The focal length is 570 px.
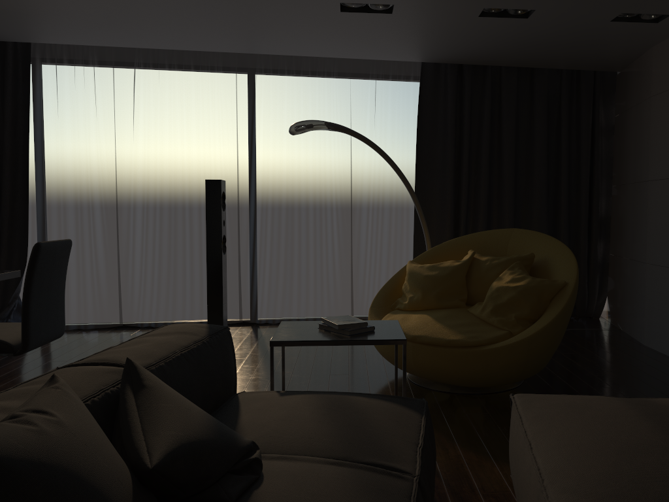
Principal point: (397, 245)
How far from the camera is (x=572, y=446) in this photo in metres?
1.77

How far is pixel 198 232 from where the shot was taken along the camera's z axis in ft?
18.1

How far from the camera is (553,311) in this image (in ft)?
11.1

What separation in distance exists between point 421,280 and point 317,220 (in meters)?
1.97

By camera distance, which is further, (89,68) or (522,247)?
(89,68)

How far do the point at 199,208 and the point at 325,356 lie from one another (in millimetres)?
2104

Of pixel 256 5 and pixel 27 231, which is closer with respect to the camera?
pixel 256 5

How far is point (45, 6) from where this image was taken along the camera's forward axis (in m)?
3.90

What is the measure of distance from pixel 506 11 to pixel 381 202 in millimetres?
2351

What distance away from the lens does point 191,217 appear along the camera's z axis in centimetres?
545

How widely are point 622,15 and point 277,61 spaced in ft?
10.3

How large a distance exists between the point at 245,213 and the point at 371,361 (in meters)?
2.15

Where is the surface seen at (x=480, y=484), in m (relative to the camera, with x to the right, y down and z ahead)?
(0.34, 0.99, 2.39)

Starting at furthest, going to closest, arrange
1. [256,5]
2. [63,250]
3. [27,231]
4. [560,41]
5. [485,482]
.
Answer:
[27,231]
[560,41]
[256,5]
[63,250]
[485,482]

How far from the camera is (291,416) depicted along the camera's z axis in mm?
1921

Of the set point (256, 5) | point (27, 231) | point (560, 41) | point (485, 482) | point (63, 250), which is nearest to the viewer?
point (485, 482)

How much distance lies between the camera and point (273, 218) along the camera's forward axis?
5.66m

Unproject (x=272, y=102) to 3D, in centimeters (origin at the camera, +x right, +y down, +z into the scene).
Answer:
(-121, -139, 559)

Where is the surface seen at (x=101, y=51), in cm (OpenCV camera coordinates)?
(-271, -177, 526)

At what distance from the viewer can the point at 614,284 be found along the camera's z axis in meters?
5.76

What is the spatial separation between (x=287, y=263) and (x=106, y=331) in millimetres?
1765

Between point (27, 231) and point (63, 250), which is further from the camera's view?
point (27, 231)

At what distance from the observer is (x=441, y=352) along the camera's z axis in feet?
11.2
